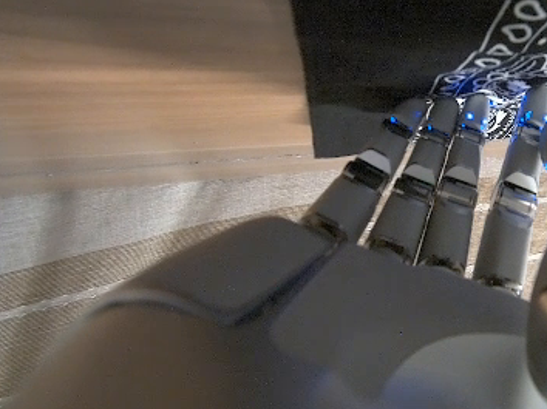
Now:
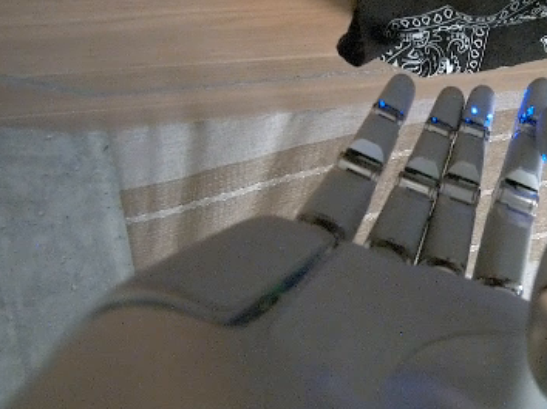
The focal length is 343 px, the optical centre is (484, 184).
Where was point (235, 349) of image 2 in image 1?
on the gripper
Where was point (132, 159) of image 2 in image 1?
out of view
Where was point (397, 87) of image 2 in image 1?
moved
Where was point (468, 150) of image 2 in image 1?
moved
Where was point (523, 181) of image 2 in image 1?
moved
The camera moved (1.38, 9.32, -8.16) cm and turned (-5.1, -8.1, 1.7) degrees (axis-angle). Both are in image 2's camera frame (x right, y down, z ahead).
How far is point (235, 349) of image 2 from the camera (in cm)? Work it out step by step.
Match in image 1: it moves with the camera, so can't triangulate
Depth ≈ 5.1 cm
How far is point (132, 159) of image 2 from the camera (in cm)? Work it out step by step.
Match in image 1: out of view, so can't triangulate
Depth ≈ 66.5 cm
